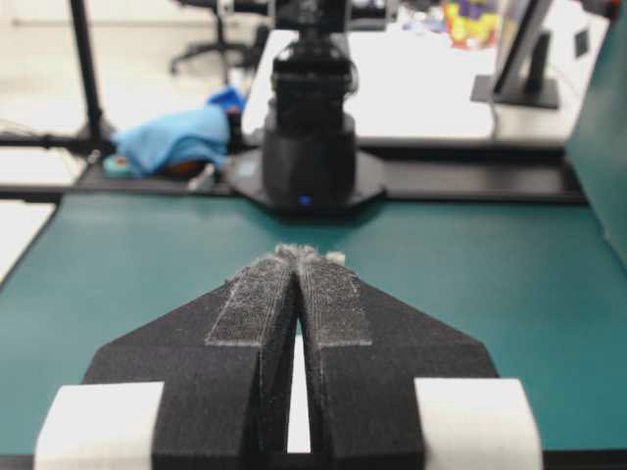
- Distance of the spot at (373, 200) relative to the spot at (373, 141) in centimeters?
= 16.9
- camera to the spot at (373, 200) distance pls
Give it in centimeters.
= 84.3
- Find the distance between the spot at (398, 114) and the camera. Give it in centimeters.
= 115.6
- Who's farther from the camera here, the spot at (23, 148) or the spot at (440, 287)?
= spot at (23, 148)
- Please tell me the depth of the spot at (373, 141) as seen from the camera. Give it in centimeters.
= 97.9
